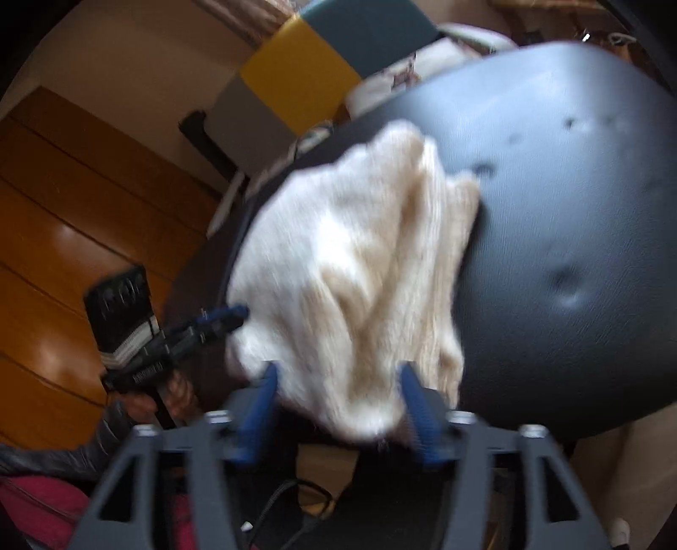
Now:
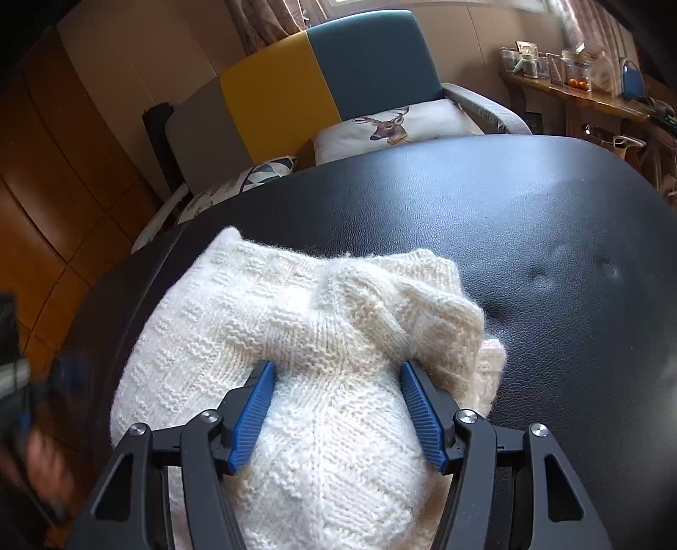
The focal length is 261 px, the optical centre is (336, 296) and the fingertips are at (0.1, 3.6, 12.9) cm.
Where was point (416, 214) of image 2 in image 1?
[442, 126]
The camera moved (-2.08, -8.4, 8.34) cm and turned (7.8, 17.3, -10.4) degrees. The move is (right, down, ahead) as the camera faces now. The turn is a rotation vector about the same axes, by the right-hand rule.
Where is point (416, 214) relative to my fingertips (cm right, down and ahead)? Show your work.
Match in image 1: (442, 126)
Lens distortion: too large to triangulate
Estimated depth ≈ 24.2 cm
Right of the camera ≈ 7.9 cm
Down from the camera ≈ -8.2 cm
Offset = (right, down, depth) − fingertips = (7.9, -8.2, 24.2) − (0.1, 3.6, 12.9) = (7.8, -11.8, 11.3) cm
If I closed now, would that point be between the fingertips? no
